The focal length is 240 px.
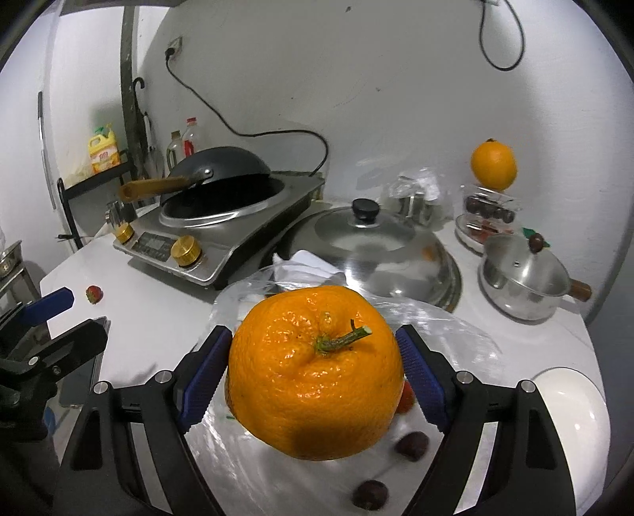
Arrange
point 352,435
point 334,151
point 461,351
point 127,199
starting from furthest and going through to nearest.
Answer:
point 334,151, point 127,199, point 461,351, point 352,435

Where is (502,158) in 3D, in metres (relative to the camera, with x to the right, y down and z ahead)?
(0.321, -0.171, 0.297)

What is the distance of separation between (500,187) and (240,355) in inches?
18.24

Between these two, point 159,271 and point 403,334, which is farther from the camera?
point 159,271

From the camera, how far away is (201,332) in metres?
0.281

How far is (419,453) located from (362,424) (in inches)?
5.03

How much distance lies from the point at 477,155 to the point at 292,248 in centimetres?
36.3

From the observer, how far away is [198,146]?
0.668 metres

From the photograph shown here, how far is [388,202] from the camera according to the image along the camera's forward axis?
1.633 ft

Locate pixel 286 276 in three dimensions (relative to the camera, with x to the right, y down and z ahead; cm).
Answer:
(-2.9, 1.7, 26.0)

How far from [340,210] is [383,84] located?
34.0 cm

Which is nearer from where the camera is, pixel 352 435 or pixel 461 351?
pixel 352 435

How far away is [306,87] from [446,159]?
1.275ft

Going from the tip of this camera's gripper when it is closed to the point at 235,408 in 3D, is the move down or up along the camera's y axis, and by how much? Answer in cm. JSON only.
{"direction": "down", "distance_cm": 2.7}

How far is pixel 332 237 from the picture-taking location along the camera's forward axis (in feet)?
1.101

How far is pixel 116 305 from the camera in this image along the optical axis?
12.56 inches

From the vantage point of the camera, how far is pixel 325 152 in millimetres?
591

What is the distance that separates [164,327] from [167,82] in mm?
950

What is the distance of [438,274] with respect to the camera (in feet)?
1.005

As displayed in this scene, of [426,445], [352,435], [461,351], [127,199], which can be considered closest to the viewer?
[352,435]

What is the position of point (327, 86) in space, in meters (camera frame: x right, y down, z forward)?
(0.033, -0.427, 0.494)

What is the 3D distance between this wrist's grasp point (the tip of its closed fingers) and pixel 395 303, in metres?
0.118

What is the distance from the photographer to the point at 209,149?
1.607ft

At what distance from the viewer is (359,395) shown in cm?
7.7

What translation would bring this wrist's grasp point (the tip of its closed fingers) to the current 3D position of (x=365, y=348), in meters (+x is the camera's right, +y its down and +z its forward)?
(0.019, -0.003, -0.042)

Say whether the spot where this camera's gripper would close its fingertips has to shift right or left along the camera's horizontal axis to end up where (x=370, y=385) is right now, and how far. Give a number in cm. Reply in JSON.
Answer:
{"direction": "right", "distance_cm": 2.0}

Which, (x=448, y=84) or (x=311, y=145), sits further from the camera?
(x=311, y=145)
